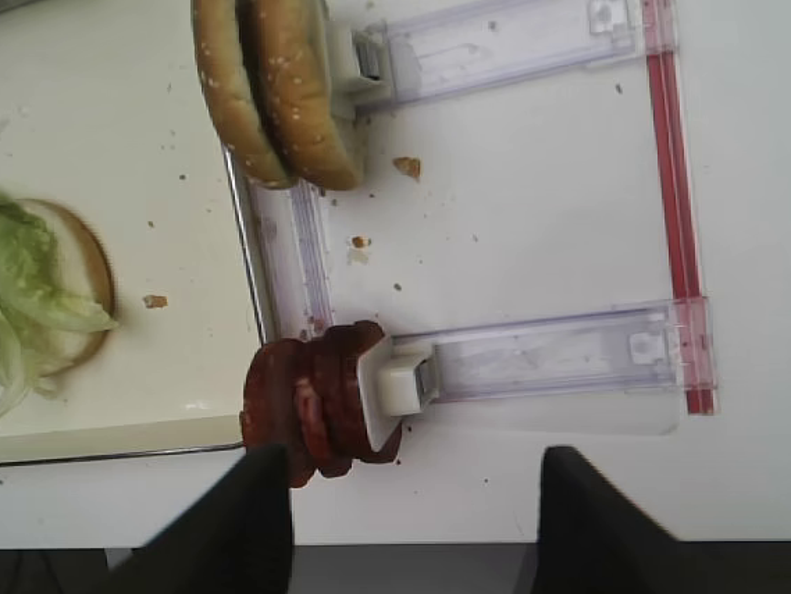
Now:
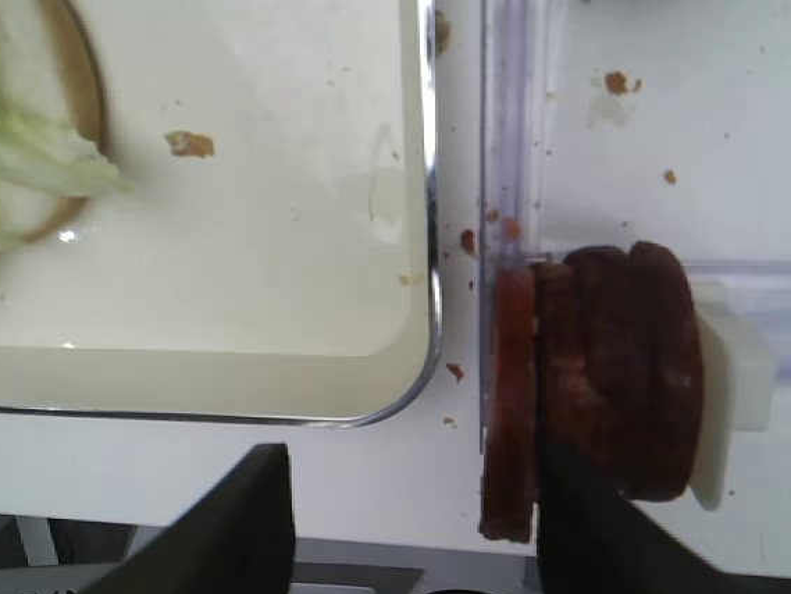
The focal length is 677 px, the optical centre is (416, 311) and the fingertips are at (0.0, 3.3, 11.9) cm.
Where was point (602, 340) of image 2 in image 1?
[318, 367]
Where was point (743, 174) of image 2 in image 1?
[433, 281]
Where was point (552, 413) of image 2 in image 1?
[298, 409]
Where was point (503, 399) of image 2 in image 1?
[267, 404]
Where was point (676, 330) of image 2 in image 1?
[351, 358]
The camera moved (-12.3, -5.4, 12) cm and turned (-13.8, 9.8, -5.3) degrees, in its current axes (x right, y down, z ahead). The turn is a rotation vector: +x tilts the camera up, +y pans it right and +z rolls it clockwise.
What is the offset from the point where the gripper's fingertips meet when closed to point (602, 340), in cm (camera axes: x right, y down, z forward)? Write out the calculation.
In image 1: (318, 367)
Lens distortion: small
Without the rotation = (318, 367) rotated by (13.8, -9.8, 5.3) degrees = (196, 186)
Parallax in x = 196 − 602 = -406 px
Pixels from centre = 196 − 416 = -220 px
Depth = (focal length × move right − pixels from centre × move ahead) / parallax = (677 × (-12.3) − (-220) × 12) / (-406) = (-8327.1 − (-2640)) / (-406) = -5687.1 / (-406) = 14.0 cm
Right of the camera = (x − centre x) × depth / focal length = (602 − 416) × 14.0 / 677 = 3.8 cm
Down from the camera = (y − centre y) × depth / focal length = (340 − 311) × 14.0 / 677 = 0.6 cm
From the fingertips = (right, down, depth) − fingertips = (3.8, 0.6, 14.0) − (0.0, 3.3, 11.9) = (3.8, -2.7, 2.1) cm
Would closing now pinch that exact spot? no
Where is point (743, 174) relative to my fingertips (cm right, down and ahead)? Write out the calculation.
In image 1: (433, 281)
Lens distortion: small
Without the rotation = (433, 281) rotated by (13.8, -9.8, 5.3) degrees = (325, 107)
Parallax in x = 325 − 743 = -418 px
Pixels from centre = 325 − 416 = -91 px
Depth = (focal length × move right − pixels from centre × move ahead) / parallax = (677 × (-12.3) − (-91) × 12) / (-418) = (-8327.1 − (-1092)) / (-418) = -7235.1 / (-418) = 17.3 cm
Right of the camera = (x − centre x) × depth / focal length = (743 − 416) × 17.3 / 677 = 8.4 cm
Down from the camera = (y − centre y) × depth / focal length = (174 − 311) × 17.3 / 677 = -3.5 cm
From the fingertips = (right, down, depth) − fingertips = (8.4, -3.5, 17.3) − (0.0, 3.3, 11.9) = (8.4, -6.8, 5.4) cm
Would closing now pinch that exact spot? no
